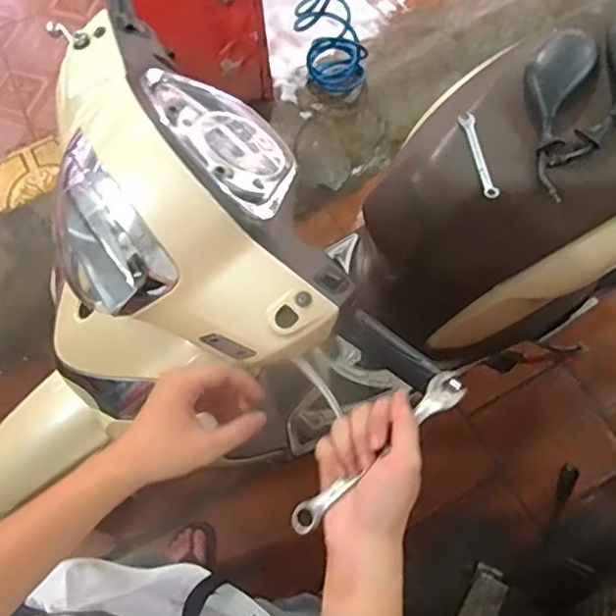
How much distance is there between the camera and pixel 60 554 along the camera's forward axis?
0.467 meters

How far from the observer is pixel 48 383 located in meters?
0.940

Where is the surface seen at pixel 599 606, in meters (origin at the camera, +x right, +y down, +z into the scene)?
(0.492, 0.504, 0.998)

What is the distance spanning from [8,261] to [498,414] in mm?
1379

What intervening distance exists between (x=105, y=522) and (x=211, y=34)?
1.253 m

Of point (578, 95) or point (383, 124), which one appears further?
point (383, 124)

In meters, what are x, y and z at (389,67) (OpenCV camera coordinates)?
(0.258, -0.758, 1.864)

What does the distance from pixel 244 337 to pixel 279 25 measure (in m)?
1.921

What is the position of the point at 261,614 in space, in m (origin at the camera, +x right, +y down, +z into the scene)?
(-0.047, 0.307, 0.593)

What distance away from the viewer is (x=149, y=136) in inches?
22.10

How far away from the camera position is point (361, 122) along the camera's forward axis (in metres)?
1.830

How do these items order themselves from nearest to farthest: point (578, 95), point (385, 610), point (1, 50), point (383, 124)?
point (385, 610) → point (578, 95) → point (383, 124) → point (1, 50)

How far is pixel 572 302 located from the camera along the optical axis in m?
1.108

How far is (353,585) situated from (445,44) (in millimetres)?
1803

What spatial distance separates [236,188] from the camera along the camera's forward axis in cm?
56.2

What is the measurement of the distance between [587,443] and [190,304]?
1.291 meters

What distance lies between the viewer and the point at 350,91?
1.842m

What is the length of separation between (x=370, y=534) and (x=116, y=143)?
0.423 m

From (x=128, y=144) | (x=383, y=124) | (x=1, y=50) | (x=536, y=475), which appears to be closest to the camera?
(x=128, y=144)

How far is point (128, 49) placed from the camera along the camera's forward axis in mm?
611

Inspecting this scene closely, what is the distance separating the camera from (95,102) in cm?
58.8

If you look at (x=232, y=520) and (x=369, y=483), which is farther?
(x=232, y=520)

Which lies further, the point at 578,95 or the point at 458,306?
the point at 458,306
